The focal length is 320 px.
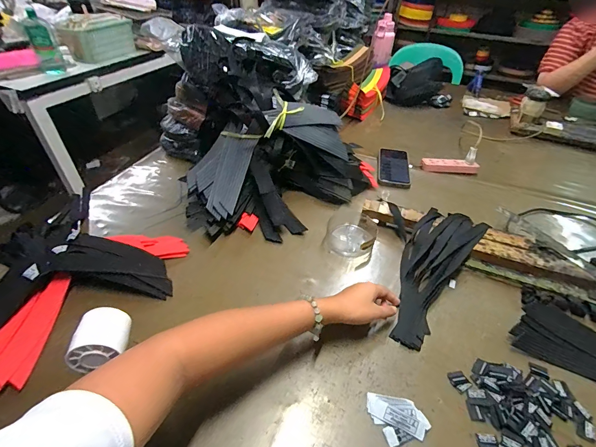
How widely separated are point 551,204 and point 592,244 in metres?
0.14

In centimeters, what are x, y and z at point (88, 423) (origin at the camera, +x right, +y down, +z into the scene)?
(-14.4, 13.8, 22.0)

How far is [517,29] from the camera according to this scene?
202.0 cm

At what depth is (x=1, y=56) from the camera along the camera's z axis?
1.42 m

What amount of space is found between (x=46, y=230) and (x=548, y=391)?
92.9 cm

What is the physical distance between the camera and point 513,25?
2022mm

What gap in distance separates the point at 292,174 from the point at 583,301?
1.917 feet

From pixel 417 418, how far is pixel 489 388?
120 millimetres

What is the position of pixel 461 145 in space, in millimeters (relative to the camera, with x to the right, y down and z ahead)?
(529, -252, 1029)

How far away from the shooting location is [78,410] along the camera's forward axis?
0.22m

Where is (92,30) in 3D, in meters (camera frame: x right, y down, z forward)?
(-0.864, -0.810, 1.339)

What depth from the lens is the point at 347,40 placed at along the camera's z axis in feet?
4.17

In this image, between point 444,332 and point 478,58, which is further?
point 478,58

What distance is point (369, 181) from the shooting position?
76.8cm

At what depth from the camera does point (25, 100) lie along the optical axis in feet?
3.94

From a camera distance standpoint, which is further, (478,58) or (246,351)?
(478,58)

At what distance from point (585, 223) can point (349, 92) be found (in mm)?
731

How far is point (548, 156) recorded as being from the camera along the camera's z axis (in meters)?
1.03

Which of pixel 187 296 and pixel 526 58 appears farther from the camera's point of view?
pixel 526 58

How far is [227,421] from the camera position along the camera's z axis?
1.350 feet

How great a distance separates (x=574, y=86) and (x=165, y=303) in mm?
1684

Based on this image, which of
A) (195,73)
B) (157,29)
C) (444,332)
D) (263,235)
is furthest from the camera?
(157,29)

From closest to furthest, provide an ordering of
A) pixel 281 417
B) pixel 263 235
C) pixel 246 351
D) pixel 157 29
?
pixel 246 351 → pixel 281 417 → pixel 263 235 → pixel 157 29
